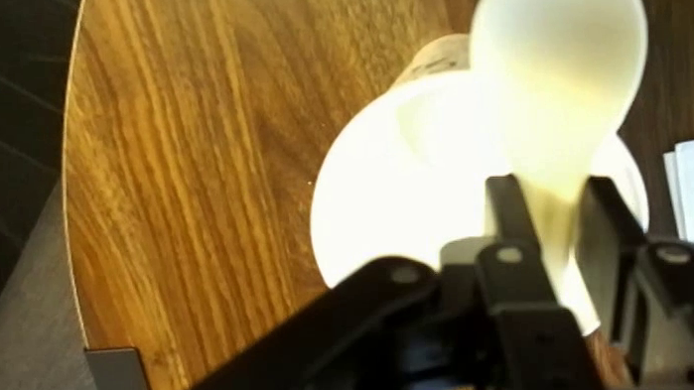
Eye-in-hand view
depth margin point (210, 51) over the spoon seen at (558, 30): 13.3 cm.
distance camera to point (43, 306): 121.4 cm.
depth to point (265, 380): 9.8 cm.
